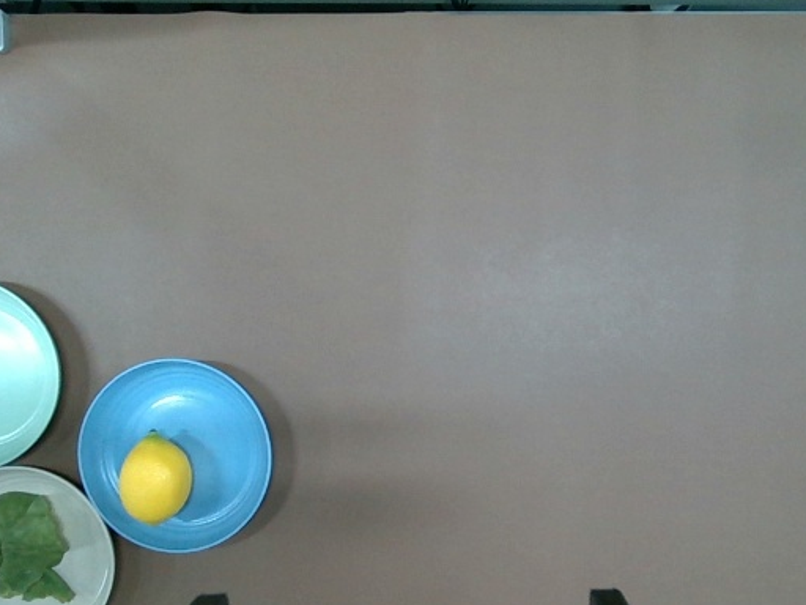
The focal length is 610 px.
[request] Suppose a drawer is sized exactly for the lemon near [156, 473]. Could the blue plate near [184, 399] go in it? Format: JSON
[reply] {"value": "no"}
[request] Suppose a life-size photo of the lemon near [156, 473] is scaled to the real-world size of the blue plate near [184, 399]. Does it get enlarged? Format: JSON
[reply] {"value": "yes"}
